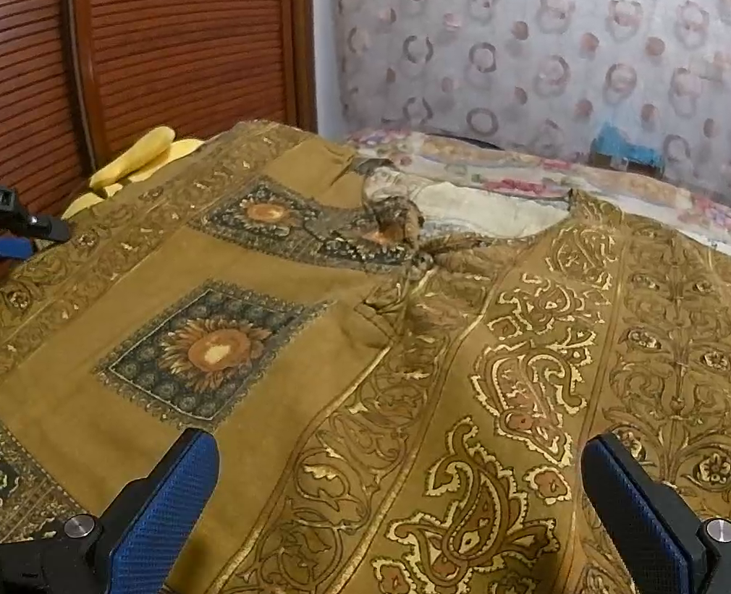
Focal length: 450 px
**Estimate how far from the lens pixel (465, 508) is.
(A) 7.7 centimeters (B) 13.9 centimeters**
(B)

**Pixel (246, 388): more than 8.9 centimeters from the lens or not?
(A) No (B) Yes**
(B)

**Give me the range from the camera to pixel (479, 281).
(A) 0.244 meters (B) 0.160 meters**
(A)

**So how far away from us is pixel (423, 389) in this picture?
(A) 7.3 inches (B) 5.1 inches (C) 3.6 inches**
(A)

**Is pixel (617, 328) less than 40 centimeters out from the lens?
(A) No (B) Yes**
(B)

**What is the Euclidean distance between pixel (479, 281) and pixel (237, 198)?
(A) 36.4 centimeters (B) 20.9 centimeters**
(B)

